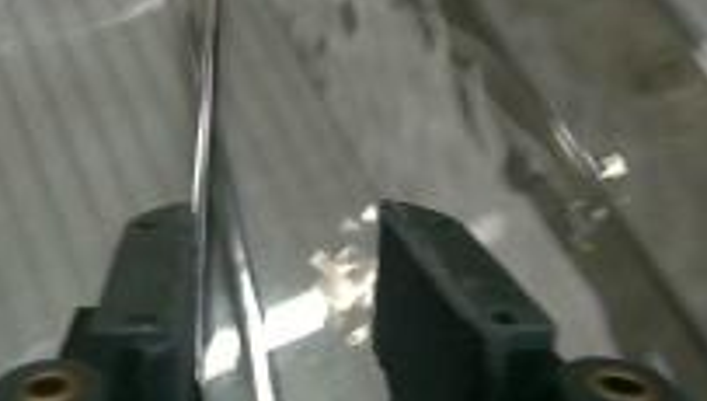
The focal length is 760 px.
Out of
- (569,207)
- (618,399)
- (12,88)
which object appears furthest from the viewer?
(12,88)

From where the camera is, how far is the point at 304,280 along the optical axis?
20.9 cm

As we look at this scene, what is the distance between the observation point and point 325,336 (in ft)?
0.667

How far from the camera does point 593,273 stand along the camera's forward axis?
0.532ft

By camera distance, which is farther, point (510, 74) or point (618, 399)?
point (510, 74)

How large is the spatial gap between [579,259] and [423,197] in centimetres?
5.3

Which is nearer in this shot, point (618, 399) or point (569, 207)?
point (618, 399)

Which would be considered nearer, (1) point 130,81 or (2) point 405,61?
(2) point 405,61

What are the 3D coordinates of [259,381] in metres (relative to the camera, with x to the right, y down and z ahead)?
(-0.024, 0.047, 0.192)

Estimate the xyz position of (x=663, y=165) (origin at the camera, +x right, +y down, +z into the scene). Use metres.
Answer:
(0.074, -0.008, 0.198)

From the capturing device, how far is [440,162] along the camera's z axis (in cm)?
19.6

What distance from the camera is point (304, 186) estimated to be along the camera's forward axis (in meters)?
0.222

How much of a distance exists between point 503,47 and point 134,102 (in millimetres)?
108

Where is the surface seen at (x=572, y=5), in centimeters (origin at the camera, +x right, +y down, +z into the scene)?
(5.5, -5.0, 20.6)

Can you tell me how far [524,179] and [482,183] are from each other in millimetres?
14

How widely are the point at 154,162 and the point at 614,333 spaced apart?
4.91 inches

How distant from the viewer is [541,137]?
163 mm

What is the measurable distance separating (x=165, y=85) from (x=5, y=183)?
0.056 metres

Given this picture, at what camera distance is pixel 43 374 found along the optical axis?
0.068 meters

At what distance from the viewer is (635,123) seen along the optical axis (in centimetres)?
20.1

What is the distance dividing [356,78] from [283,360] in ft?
0.266

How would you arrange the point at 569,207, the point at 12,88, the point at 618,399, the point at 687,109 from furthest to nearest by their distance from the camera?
the point at 12,88 → the point at 687,109 → the point at 569,207 → the point at 618,399

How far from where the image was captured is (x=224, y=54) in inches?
9.22
